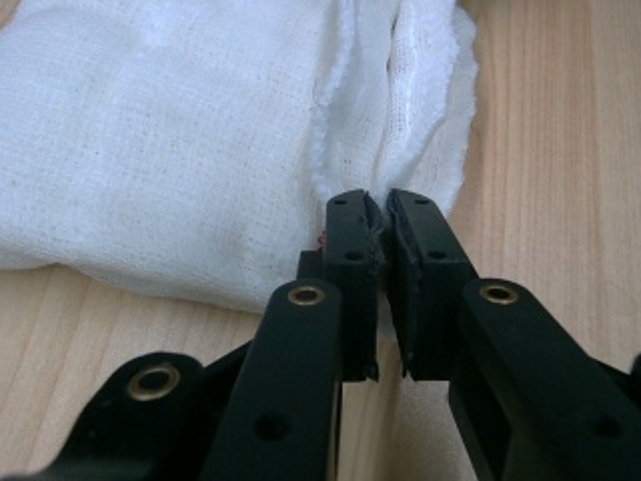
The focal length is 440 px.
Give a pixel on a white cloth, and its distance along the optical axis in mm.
(x=151, y=141), 104 mm
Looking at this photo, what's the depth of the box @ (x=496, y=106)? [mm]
not visible
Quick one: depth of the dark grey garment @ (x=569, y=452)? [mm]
not visible
